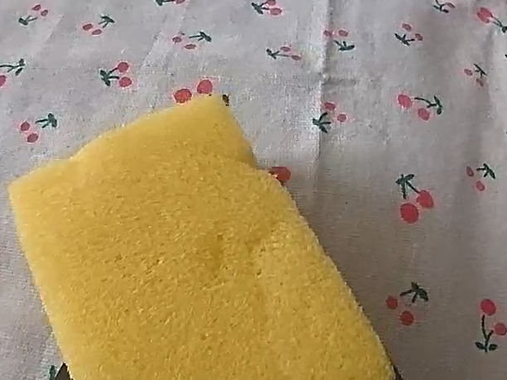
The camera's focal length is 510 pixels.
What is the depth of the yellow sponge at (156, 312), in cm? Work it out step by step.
Real span: about 6.0 cm
Opposite edges: (63, 359), (315, 234)
Span in the image = sqrt((315 - 63)^2 + (359 - 234)^2) = 281 px
Depth = focal length * real span / span in the image = 510 * 6.0 / 281 = 10.9 cm
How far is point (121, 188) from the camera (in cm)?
11.5
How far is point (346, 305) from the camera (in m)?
0.10
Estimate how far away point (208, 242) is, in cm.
10.9
